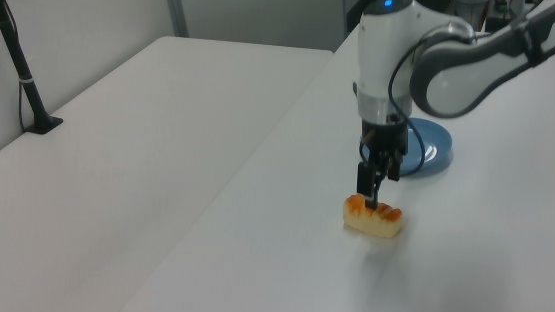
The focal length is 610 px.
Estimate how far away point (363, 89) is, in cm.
93.3
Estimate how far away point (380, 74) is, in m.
0.90
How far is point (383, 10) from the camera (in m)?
0.86
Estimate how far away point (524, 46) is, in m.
0.78
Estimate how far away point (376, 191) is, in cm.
102.1
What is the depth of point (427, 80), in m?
0.81
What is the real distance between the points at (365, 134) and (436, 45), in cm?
20.7
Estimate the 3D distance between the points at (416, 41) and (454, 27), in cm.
5.6
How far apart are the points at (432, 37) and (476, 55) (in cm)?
9.1
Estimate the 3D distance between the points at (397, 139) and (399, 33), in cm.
18.3
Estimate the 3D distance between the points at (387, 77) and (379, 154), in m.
0.14
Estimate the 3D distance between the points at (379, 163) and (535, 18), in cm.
33.6
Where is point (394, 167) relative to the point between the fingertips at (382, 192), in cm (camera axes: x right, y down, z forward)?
2.3, -4.5, 1.0
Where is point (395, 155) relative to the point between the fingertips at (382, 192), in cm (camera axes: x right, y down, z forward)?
1.8, -6.3, -4.5
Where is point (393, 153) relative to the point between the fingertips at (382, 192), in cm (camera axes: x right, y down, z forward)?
1.3, -6.6, -5.3
